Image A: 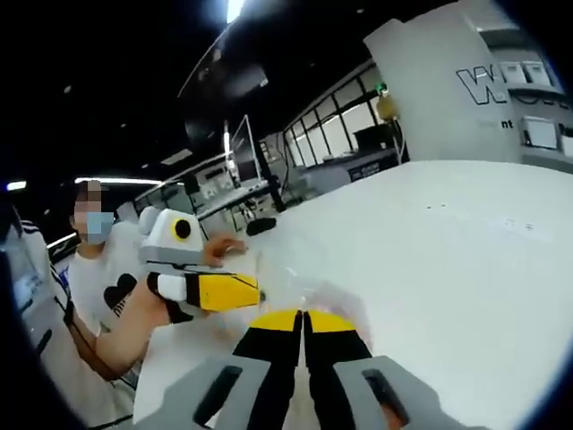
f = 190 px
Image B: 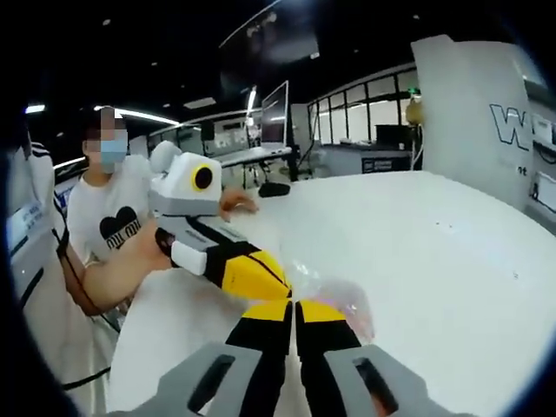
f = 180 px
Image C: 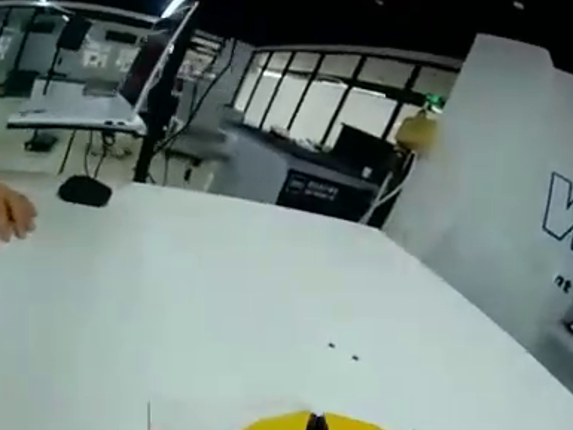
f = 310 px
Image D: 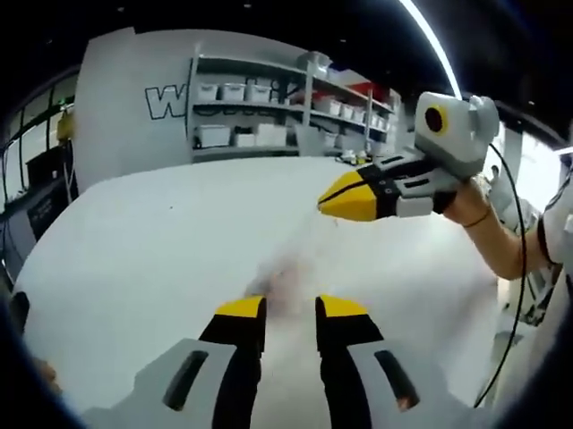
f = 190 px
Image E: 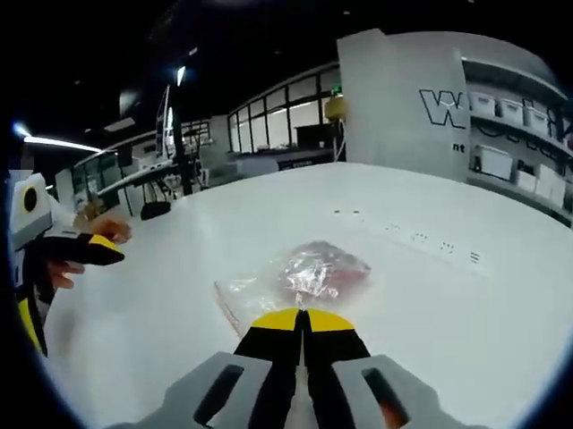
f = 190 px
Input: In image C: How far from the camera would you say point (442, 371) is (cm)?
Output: 38.2
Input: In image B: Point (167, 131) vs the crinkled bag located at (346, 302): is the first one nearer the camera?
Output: Nope
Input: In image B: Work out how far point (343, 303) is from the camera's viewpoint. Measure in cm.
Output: 18.7
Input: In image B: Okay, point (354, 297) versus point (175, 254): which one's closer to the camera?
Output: point (175, 254)
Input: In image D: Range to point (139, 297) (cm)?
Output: 15.7
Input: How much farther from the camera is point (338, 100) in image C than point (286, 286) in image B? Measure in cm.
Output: 410.7
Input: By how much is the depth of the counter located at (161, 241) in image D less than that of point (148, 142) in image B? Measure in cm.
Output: 402.6
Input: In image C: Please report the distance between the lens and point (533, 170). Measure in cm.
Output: 161.2
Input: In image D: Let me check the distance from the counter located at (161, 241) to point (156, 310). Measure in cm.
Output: 14.8
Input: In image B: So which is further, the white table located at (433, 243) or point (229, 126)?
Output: point (229, 126)
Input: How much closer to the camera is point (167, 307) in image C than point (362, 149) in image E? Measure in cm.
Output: 183.8
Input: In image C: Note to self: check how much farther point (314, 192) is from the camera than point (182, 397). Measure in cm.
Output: 207.6
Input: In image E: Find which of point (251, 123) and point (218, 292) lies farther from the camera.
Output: point (251, 123)
